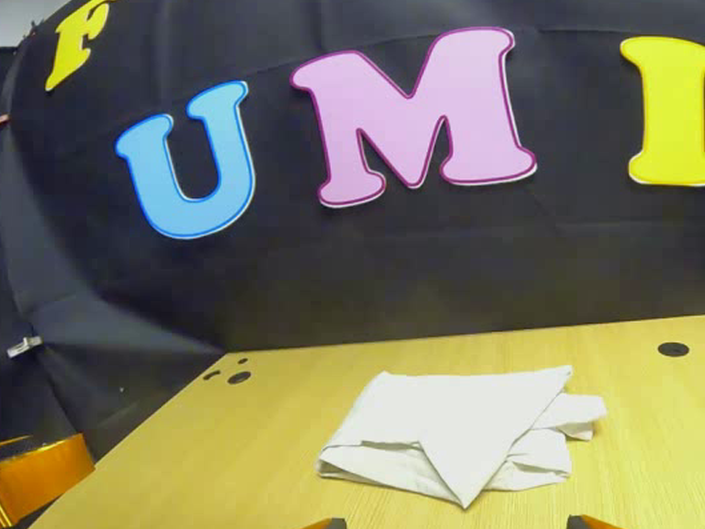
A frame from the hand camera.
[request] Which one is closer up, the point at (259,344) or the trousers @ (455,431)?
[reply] the trousers @ (455,431)
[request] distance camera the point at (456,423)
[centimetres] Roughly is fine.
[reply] 46 centimetres
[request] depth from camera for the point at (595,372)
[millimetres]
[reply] 544 millimetres
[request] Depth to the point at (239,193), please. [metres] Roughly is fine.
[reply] 0.79 metres
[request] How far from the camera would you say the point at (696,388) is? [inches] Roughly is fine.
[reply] 17 inches
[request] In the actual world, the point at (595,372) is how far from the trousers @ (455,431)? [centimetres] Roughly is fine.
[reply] 27 centimetres
